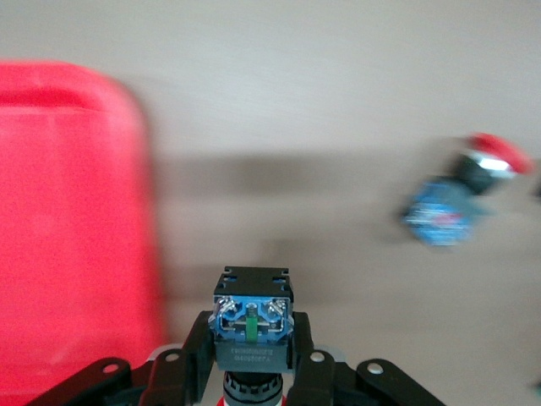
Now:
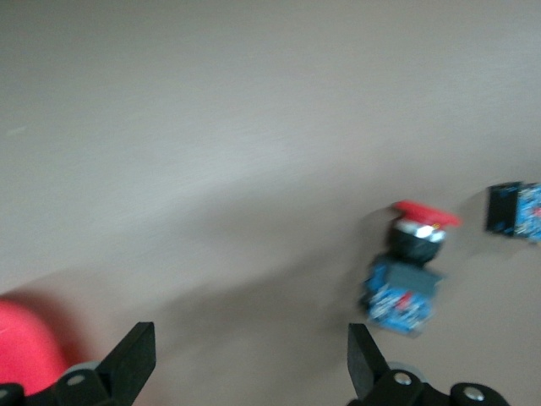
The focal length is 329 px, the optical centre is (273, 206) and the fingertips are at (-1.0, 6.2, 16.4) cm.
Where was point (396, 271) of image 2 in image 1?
[447, 189]
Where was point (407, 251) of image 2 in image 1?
[465, 175]
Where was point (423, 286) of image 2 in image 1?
[465, 211]
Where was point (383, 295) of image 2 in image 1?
[427, 205]
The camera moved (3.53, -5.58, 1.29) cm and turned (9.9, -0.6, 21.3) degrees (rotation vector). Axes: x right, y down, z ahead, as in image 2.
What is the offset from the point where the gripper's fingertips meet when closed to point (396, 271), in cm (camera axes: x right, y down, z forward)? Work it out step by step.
Same point in image 1: (447, 189)
Lens distortion: small
With the camera's turn undone = (447, 189) rotated by (-9.9, 0.6, -21.3) degrees = (442, 182)
Disparity in y = 182 - 271 = -89 px
Pixels from centre = 182 - 206 = -24 px
Depth = (focal length · move down - pixels from centre · move ahead) / disparity = (329 · (-5.58) - (-24) · 1.29) / (-89) = (-1835.82 - (-30.96)) / (-89) = -1804.86 / (-89) = 20.3 cm
Right of the camera = (x - centre x) · depth / focal length = (396 - 273) · 20.3 / 329 = 7.6 cm
Down from the camera = (y - centre y) · depth / focal length = (271 - 206) · 20.3 / 329 = 4.0 cm
From the fingertips = (right, down, depth) - fingertips = (7.6, 4.0, 20.3) - (-1.0, 6.2, 16.4) = (8.6, -2.2, 3.9) cm
Is that point where the fingertips would close? no
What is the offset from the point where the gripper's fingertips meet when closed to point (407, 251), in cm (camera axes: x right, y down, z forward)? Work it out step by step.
Same point in image 1: (465, 175)
Lens distortion: small
With the camera's turn undone = (465, 175) rotated by (-9.9, 0.6, -21.3) degrees = (452, 163)
Disparity in y = 163 - 251 = -88 px
Pixels from centre = 163 - 206 = -43 px
Depth = (focal length · move down - pixels from centre · move ahead) / disparity = (329 · (-5.58) - (-43) · 1.29) / (-88) = (-1835.82 - (-55.47)) / (-88) = -1780.35 / (-88) = 20.2 cm
Right of the camera = (x - centre x) · depth / focal length = (407 - 273) · 20.2 / 329 = 8.2 cm
Down from the camera = (y - centre y) · depth / focal length = (251 - 206) · 20.2 / 329 = 2.8 cm
From the fingertips = (right, down, depth) - fingertips = (8.2, 2.8, 20.2) - (-1.0, 6.2, 16.4) = (9.2, -3.4, 3.8) cm
Is that point where the fingertips would close? no
